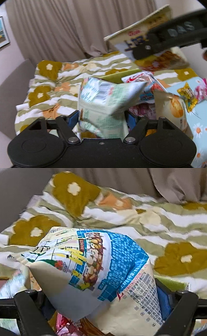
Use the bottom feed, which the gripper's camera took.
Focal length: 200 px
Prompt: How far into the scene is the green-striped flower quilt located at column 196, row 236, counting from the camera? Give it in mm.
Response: 882 millimeters.

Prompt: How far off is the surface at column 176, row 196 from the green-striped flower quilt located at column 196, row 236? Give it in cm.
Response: 37.6 centimeters.

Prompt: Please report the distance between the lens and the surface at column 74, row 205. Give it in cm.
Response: 113.5 centimeters.

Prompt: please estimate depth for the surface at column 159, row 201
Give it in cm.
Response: 120.1 centimeters.

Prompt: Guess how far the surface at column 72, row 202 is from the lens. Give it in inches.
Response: 44.7 inches.

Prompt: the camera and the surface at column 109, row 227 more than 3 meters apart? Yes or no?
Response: No.

